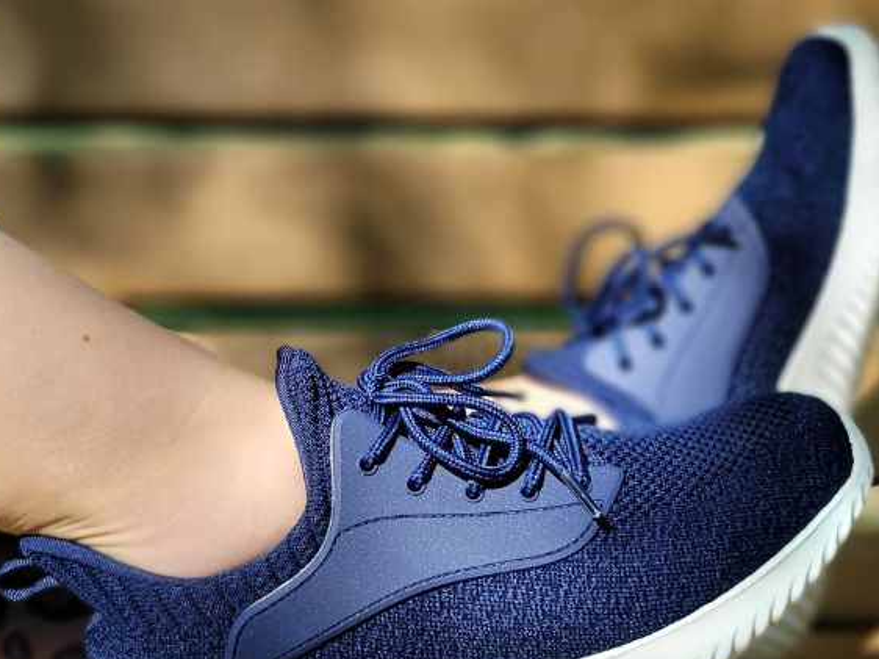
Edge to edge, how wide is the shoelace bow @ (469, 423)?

6.0cm

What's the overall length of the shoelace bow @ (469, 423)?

9.4cm

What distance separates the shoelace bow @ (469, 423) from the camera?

69.4cm

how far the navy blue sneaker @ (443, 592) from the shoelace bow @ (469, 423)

6.2cm

